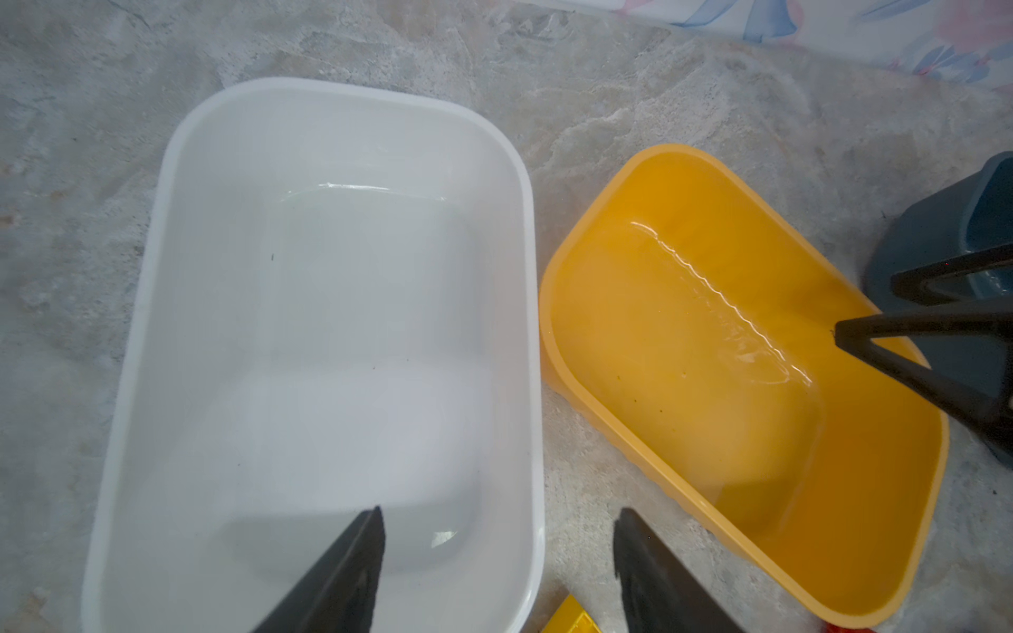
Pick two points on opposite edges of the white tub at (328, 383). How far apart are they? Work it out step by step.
Real size ≈ 16.8 cm
Edge pixels: (125, 355), (537, 355)
Size in the image = 537 − 125 = 412 px
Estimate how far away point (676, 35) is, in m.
0.32
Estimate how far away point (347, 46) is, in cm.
25.2
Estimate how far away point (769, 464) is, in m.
0.25
